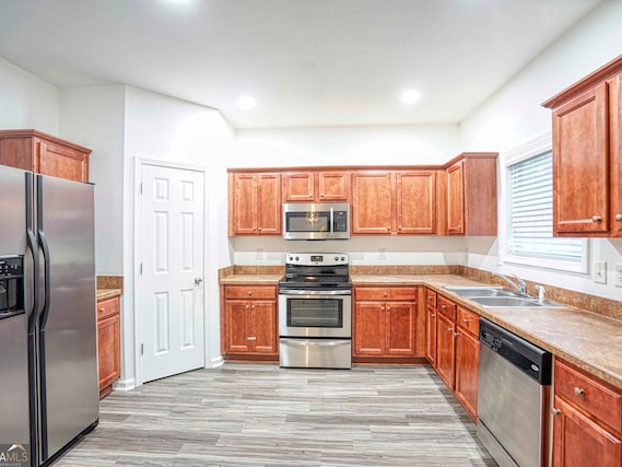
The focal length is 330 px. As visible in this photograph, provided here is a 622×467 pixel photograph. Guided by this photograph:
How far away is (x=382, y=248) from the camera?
4.36 m

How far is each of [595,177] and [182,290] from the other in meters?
3.49

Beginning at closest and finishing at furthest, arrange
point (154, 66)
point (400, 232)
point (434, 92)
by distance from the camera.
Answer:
point (154, 66), point (434, 92), point (400, 232)

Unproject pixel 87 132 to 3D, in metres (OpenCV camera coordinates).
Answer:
(-2.20, -0.99, 3.22)

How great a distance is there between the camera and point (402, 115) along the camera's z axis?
4000mm

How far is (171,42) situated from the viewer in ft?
8.11

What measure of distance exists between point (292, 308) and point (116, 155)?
2.39 m

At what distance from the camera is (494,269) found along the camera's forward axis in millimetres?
3408

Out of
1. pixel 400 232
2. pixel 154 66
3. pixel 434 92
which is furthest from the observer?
pixel 400 232

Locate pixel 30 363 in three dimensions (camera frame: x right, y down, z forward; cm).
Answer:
(-166, 77, 193)

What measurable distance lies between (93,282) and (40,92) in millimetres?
2016

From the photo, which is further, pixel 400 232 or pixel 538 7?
pixel 400 232

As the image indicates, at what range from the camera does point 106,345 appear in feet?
9.72

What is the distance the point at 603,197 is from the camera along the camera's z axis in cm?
164

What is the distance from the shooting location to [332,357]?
11.9ft

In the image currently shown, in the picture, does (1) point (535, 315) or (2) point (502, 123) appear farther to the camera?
(2) point (502, 123)

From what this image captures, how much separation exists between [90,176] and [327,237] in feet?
8.47

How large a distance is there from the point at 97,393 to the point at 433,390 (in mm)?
2899

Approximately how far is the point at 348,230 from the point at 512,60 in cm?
226

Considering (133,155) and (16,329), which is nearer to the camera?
(16,329)

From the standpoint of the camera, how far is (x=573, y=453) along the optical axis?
1448mm

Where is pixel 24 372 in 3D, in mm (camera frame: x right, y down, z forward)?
(-1670, 810, 1899)

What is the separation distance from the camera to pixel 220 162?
12.9ft
